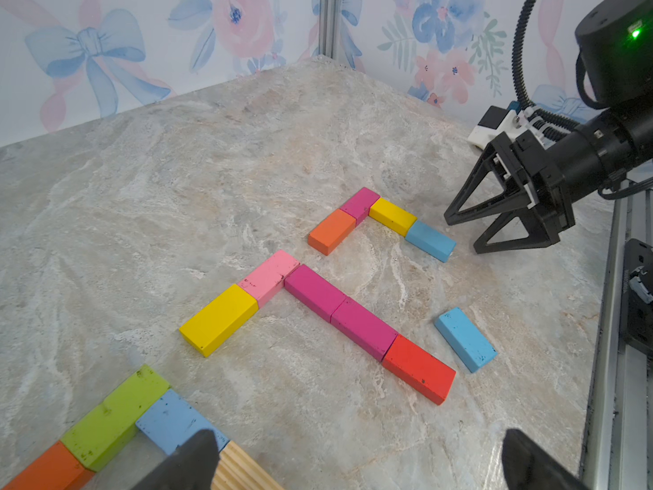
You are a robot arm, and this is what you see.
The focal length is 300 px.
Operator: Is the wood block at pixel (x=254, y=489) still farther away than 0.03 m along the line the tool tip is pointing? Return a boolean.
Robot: True
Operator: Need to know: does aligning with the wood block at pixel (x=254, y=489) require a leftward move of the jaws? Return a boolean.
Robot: True
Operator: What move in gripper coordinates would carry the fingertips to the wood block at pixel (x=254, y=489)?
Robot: 0.070 m to the left, 0.120 m down, 0.052 m forward
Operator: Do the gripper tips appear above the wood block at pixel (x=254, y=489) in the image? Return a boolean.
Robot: True
